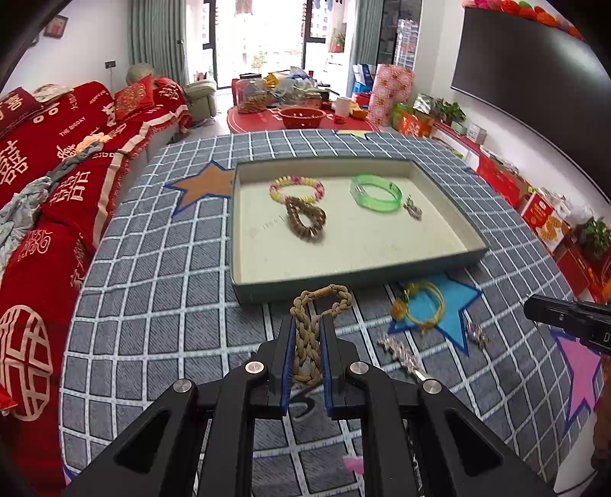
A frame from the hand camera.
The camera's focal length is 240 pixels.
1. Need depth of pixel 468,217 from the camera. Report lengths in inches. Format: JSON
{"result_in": 10.2}
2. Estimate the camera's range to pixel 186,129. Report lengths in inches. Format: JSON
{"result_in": 71.6}
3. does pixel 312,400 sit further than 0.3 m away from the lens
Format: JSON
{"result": false}
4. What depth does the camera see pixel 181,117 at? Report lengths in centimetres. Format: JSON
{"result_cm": 161.1}
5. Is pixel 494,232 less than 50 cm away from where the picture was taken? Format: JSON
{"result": true}
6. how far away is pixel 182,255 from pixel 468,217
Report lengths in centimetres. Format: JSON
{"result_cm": 35.8}
